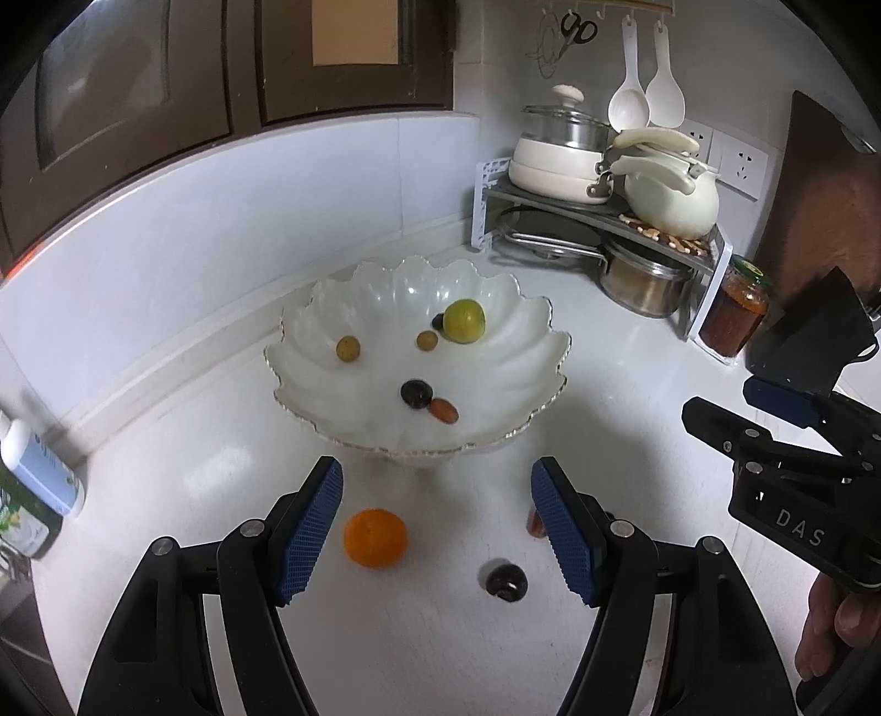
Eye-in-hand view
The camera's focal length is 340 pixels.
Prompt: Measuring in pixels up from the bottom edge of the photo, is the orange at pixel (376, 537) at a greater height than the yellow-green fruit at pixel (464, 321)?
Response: no

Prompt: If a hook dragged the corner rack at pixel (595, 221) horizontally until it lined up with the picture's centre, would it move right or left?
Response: left

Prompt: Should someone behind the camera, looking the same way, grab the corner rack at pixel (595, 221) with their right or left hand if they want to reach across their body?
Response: left

